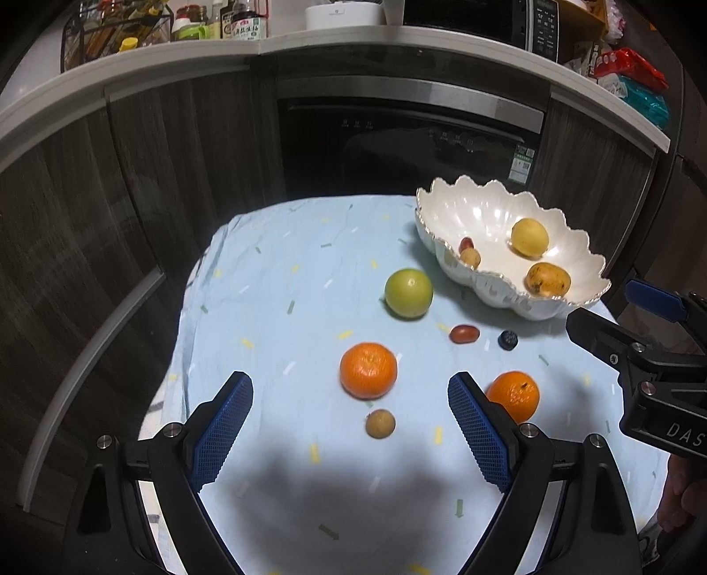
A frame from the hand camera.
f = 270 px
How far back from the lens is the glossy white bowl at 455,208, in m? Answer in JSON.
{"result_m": 0.379}
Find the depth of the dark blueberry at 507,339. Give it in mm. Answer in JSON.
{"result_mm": 240}
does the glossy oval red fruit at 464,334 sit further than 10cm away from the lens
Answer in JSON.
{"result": true}
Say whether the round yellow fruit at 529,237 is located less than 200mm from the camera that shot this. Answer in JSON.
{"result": false}
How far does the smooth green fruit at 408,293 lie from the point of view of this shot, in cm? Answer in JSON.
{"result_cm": 24.9}
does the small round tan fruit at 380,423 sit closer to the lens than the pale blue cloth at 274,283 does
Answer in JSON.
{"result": true}
